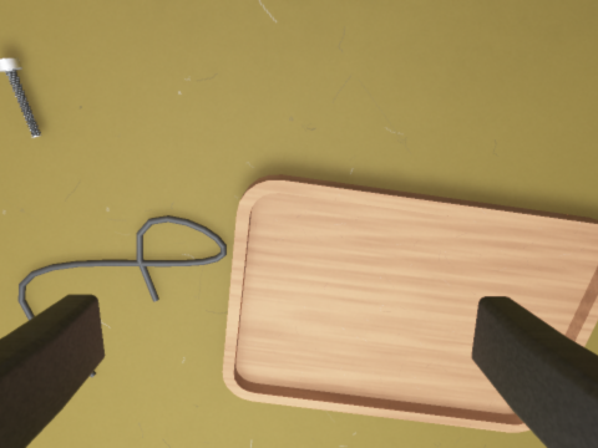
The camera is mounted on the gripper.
Which of the two, the tray near (x=398, y=295) or pixel (x=175, y=15), is further from the camera?
tray near (x=398, y=295)
Which of the two, the bolt near (x=13, y=77) or pixel (x=541, y=284), is further from the camera?
pixel (x=541, y=284)
Which of the two, pixel (x=91, y=416) or pixel (x=551, y=439), is further from the camera?
pixel (x=91, y=416)
Which of the two, pixel (x=472, y=443) or pixel (x=23, y=108), is further from the camera?
pixel (x=472, y=443)
Estimate the true distance between pixel (x=541, y=284) and the bolt near (x=13, y=77). [centimetres] Digits only.
33.8
From the camera, how far is pixel (x=412, y=306) in centimetres? Digits only.
27.0
